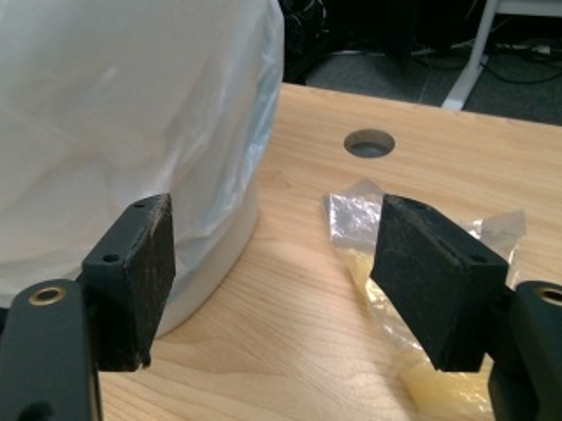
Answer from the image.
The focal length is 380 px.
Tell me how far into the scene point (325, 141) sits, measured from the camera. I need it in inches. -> Its depth is about 16.0 inches.
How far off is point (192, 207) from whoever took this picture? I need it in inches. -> The depth is 7.7 inches.
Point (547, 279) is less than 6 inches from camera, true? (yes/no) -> no
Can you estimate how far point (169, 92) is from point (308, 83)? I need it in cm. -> Around 166.6 centimeters, point to point.
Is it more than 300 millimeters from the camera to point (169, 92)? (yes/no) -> no
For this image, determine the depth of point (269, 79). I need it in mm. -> Close to 232 millimeters.
